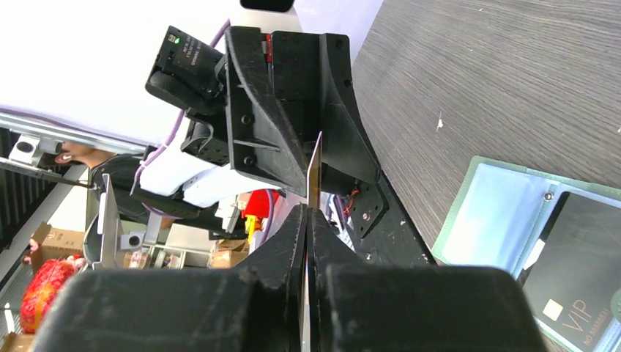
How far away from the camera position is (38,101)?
64.6cm

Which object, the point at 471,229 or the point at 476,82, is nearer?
the point at 471,229

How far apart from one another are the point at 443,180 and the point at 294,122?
0.182 metres

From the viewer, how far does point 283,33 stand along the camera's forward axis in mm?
228

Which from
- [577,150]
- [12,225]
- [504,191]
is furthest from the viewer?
[12,225]

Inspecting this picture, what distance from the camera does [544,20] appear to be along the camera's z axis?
10.53 inches

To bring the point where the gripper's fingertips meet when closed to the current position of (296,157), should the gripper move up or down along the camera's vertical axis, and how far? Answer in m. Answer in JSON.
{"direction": "up", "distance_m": 0.028}

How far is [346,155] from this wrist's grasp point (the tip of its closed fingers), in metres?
0.087

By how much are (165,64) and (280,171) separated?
151mm

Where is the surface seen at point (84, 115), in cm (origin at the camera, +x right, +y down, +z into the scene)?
(-49.1, -13.3, 67.6)

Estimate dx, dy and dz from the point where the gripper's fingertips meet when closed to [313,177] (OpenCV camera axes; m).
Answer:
(0.003, -0.017, 0.015)

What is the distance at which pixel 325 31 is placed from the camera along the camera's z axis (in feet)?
2.086

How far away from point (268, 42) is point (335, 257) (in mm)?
183

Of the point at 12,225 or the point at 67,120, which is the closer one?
the point at 67,120

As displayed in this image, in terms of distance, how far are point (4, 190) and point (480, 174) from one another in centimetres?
371.1

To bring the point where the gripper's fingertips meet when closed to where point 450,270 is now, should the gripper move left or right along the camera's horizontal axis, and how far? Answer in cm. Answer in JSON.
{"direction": "right", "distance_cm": 1.8}

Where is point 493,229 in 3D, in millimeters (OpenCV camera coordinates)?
(148, 42, 257)

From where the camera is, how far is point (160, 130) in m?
0.719

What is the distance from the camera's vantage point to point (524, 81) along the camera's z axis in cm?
27.1

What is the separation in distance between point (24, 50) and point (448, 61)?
2.396 feet

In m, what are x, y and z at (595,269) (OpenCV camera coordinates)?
(0.170, 0.055, 0.188)

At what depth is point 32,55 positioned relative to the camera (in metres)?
0.588

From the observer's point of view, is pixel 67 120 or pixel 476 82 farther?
pixel 67 120

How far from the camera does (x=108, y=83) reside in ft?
2.090

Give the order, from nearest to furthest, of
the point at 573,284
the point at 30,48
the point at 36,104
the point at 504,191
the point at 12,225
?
the point at 573,284 → the point at 504,191 → the point at 30,48 → the point at 36,104 → the point at 12,225

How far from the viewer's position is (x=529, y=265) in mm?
223

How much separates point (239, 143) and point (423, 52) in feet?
1.029
